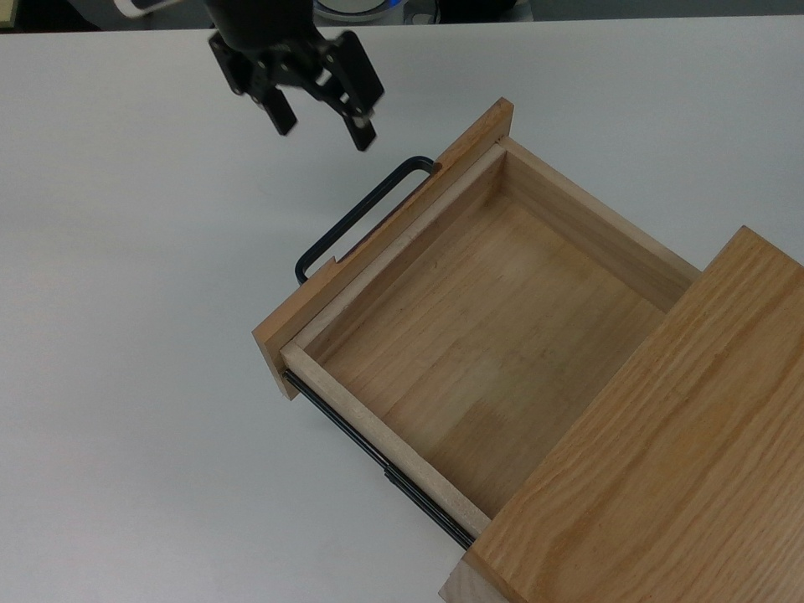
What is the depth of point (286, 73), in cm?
58.2
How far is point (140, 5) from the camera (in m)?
0.511
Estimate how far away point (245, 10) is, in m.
0.526
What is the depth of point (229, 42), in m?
0.557
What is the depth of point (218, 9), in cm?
53.0
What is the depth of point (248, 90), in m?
0.655
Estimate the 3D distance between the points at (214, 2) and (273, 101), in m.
0.139
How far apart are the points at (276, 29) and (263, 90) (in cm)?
9.6
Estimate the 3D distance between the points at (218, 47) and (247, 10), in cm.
9.8
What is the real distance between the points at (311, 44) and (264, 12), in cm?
4.9
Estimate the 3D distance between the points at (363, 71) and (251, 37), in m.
0.086
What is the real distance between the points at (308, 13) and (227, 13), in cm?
6.1
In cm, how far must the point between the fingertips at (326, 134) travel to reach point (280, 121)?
4.6
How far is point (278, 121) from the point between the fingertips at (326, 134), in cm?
4.7
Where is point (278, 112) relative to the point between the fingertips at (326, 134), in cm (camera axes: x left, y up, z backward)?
4.3, 2.1, -0.5
